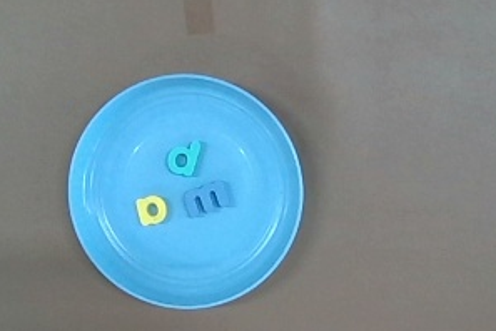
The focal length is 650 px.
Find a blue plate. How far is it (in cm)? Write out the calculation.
Position in the image: (119, 266)
Endpoints: (67, 191), (304, 191)
Size in pixels = 304 - 67 = 237 px
Physical size: about 20.1 cm
Distance from the camera = focal length * physical size / size in pixels = 650 * 20.1 / 237 = 55.1 cm
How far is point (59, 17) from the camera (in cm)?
55.4
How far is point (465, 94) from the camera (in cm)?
55.3
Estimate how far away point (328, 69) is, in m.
0.553
